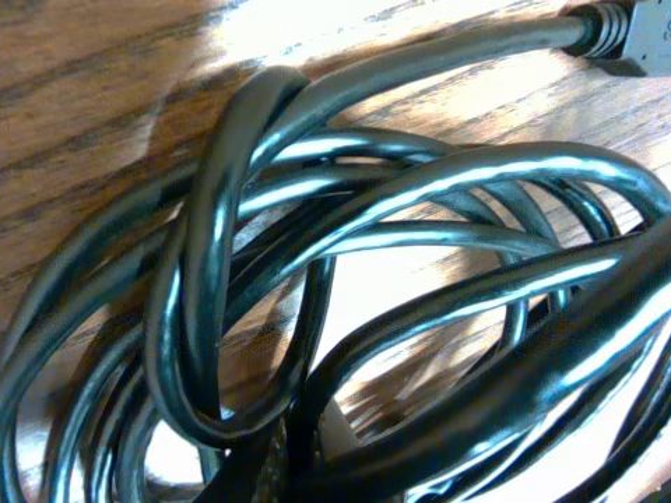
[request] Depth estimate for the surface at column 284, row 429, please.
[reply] 7.6 cm.
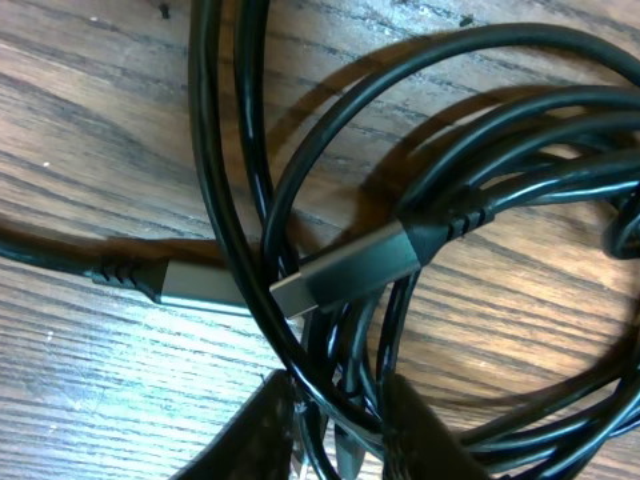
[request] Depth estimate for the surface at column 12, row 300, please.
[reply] 10.5 cm.
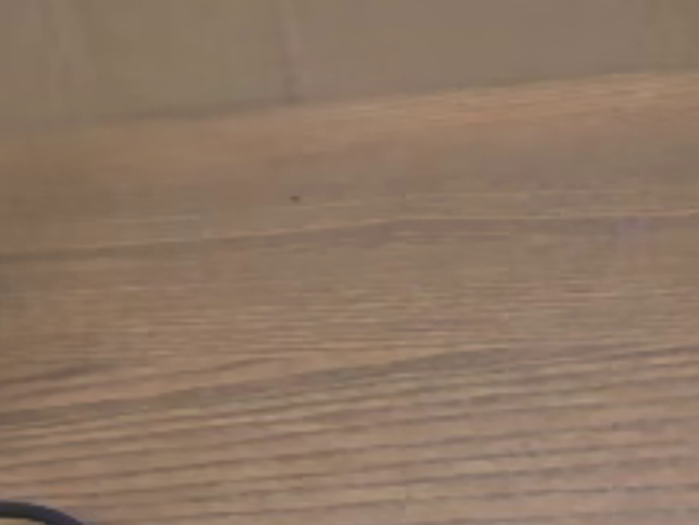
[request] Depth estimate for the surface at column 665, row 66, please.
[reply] 60.3 cm.
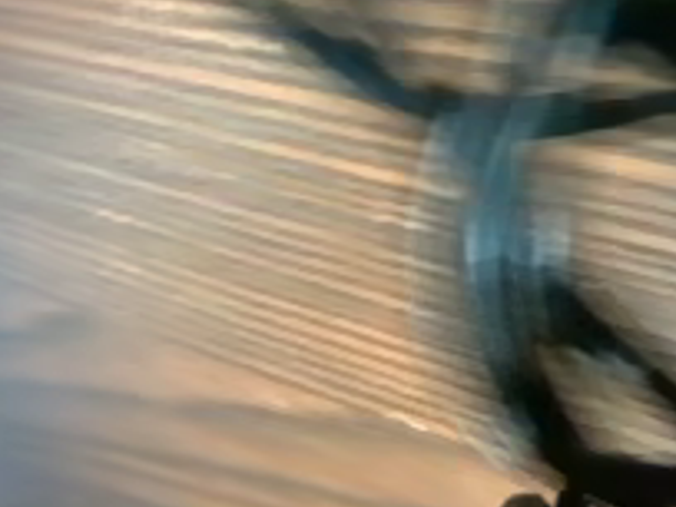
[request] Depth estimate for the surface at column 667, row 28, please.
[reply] 10.3 cm.
